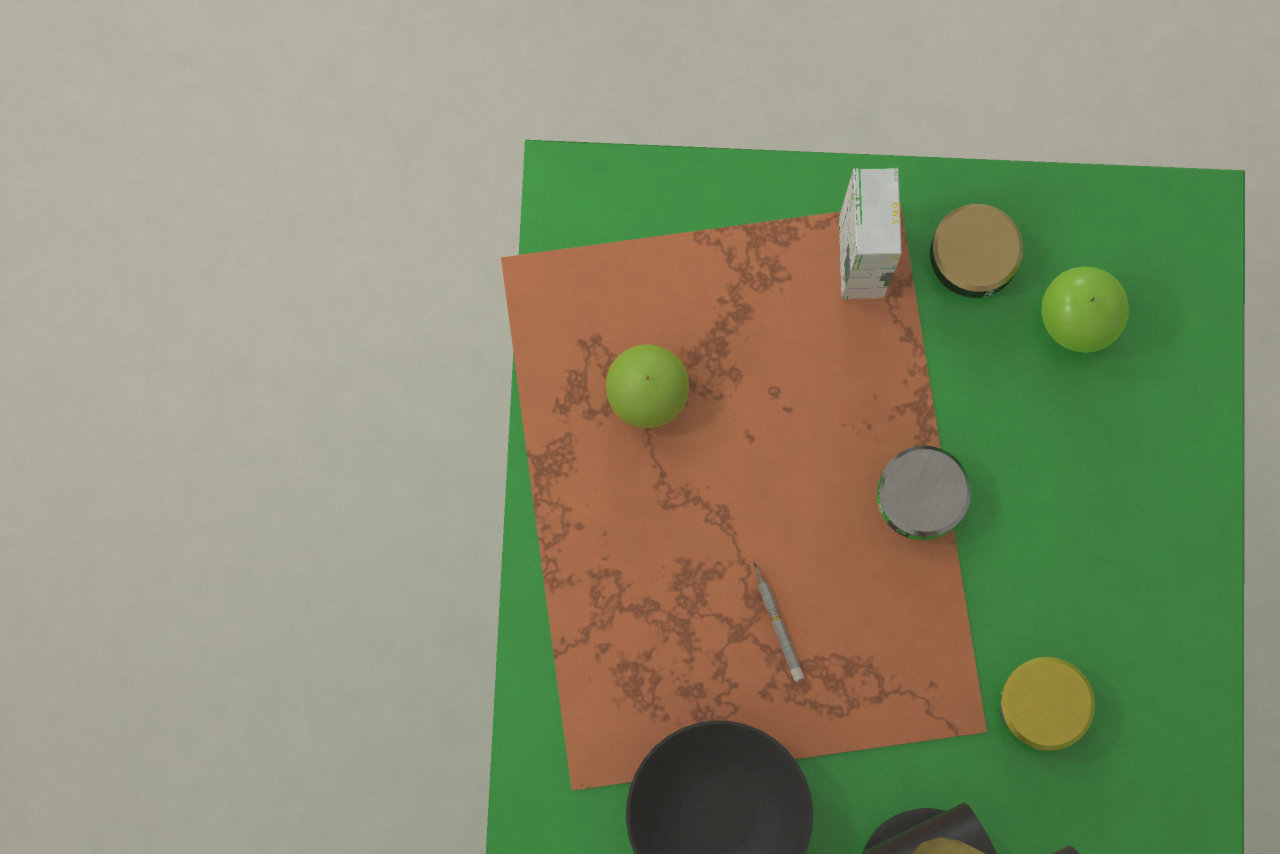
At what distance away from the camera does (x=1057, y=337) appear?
2.36 m

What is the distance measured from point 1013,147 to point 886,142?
16.3 centimetres

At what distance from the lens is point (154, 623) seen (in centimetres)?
314.9

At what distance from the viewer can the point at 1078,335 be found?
2.34 m

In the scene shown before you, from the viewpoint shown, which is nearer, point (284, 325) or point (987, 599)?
point (987, 599)

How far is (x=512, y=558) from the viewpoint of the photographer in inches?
93.13

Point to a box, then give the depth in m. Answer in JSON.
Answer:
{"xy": [869, 233], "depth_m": 2.242}

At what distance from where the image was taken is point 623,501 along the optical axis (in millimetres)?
2373

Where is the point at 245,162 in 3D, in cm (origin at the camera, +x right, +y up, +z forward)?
(-50.6, 34.0, 325.6)

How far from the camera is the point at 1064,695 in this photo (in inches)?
90.83

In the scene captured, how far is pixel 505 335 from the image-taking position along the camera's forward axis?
3215 millimetres

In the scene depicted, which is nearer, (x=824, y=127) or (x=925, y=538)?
(x=925, y=538)

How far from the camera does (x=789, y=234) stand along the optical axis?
2419 mm

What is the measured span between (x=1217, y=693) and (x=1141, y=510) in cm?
18.2

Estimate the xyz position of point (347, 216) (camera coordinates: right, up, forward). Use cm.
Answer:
(-37.4, 26.9, 324.3)

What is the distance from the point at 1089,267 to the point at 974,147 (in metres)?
0.92

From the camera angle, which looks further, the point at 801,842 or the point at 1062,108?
the point at 1062,108

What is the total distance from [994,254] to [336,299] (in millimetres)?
1107
